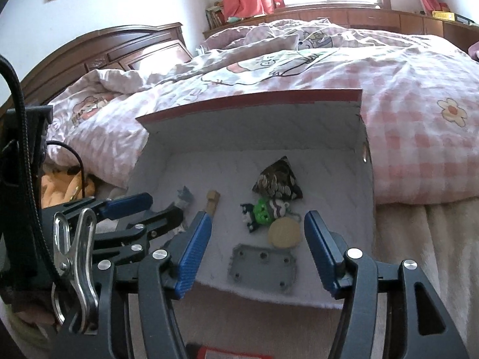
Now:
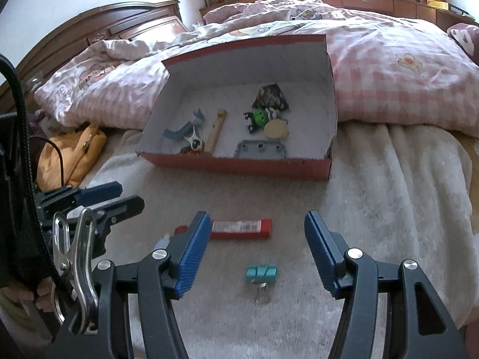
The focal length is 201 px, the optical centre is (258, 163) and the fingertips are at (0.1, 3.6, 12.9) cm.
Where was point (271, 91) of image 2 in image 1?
[278, 178]
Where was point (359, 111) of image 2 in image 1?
[395, 196]
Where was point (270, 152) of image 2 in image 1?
[276, 265]
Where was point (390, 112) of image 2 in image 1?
[433, 192]
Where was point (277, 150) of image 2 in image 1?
[285, 264]
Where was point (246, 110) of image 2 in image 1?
[244, 199]
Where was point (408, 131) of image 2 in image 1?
[449, 213]
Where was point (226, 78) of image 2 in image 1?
[219, 142]
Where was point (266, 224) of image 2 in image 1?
out of view
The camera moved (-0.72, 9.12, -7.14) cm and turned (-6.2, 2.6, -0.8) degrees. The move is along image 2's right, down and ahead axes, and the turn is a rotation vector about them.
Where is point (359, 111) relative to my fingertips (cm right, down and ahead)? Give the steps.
Match in image 1: (395, 196)
Lens distortion: too large to triangulate
Estimated depth ≈ 25.5 cm
Right of the camera ≈ 14.4 cm
Down from the camera ≈ -7.5 cm
Offset = (right, down, depth) - fingertips = (14.4, -7.5, 25.5) - (0.1, 3.6, 12.9) = (14.3, -11.1, 12.6) cm
Would closing now pinch that exact spot? no
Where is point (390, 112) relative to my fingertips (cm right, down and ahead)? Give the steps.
Match in image 1: (433, 192)
Lens distortion: too large to triangulate
Estimated depth ≈ 23.6 cm
Right of the camera ≈ 19.0 cm
Down from the camera ≈ -7.4 cm
Offset = (right, down, depth) - fingertips = (19.0, -7.4, 23.6) - (0.1, 3.6, 12.9) = (18.9, -11.0, 10.7) cm
Would closing now pinch that exact spot? no
